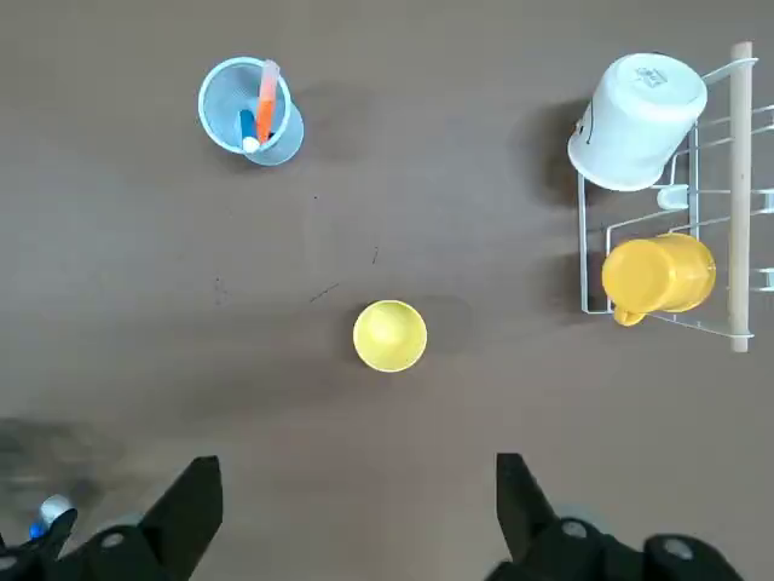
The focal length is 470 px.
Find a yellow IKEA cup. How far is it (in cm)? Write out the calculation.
Position in the image: (662, 272)
Edge pixels: (605, 289), (714, 260)
Apparent size = √((714 - 605)² + (289 - 260)²) = 113 px
Real size ≈ 9.7 cm
Depth = focal length · real size / apparent size = 470 · 9.7 / 113 = 40.3 cm
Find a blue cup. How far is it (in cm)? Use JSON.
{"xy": [230, 87], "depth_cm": 47.5}
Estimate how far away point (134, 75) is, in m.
0.539
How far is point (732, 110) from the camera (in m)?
0.384
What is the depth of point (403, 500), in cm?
59.3
